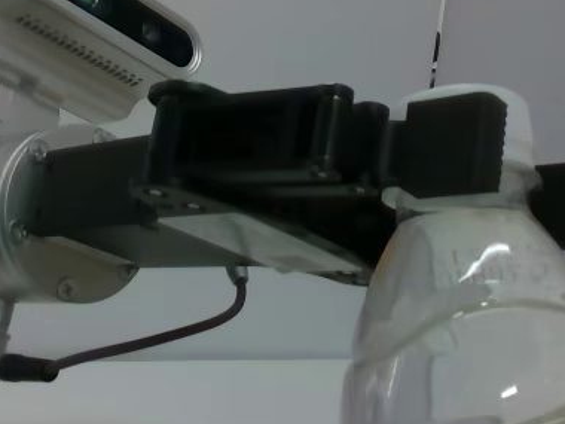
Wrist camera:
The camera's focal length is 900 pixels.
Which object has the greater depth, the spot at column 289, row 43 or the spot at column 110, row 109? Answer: the spot at column 289, row 43
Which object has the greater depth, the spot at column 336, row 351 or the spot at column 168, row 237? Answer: the spot at column 336, row 351
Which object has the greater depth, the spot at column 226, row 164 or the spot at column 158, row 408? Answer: the spot at column 158, row 408
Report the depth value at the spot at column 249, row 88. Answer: ~31 in
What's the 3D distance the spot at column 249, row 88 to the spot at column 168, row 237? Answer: ~24 in
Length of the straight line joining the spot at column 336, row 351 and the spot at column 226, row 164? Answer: ~29 in
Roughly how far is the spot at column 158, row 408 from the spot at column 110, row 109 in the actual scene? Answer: ~17 in
